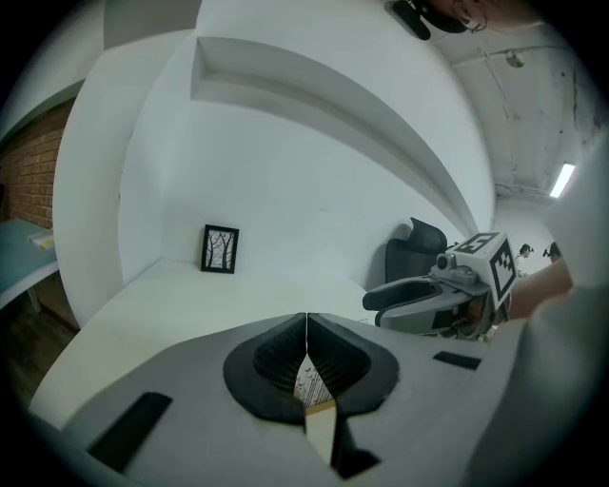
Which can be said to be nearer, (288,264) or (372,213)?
(288,264)

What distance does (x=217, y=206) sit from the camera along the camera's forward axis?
41.3 cm

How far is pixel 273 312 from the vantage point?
1.106 ft

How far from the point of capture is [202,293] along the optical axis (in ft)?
1.022

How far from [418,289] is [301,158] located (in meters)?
0.503

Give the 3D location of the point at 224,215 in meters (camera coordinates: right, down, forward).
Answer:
(-0.267, -0.091, 0.427)

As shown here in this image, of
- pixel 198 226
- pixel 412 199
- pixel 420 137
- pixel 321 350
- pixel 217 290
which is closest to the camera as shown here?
pixel 321 350

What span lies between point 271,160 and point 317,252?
15.08 inches

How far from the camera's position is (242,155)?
399mm

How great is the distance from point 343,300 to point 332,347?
43.8 centimetres

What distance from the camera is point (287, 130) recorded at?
42.3 centimetres

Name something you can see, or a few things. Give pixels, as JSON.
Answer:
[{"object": "printed card", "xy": [314, 382]}]

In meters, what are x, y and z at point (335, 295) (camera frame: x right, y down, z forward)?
(0.106, 0.188, 0.498)

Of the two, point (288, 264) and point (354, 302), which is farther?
point (288, 264)

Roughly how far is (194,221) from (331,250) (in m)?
0.523

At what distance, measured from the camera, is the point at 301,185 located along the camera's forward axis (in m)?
0.491

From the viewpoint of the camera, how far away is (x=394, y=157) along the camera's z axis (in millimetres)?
603

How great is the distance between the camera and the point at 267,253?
0.511m
